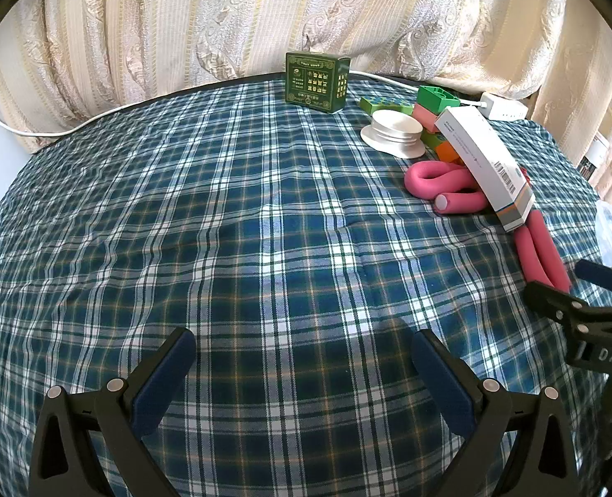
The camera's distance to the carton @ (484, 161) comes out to 141 millimetres.
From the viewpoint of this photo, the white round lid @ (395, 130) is 194 millimetres away.
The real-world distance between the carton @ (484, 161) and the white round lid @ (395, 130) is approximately 83 millimetres.
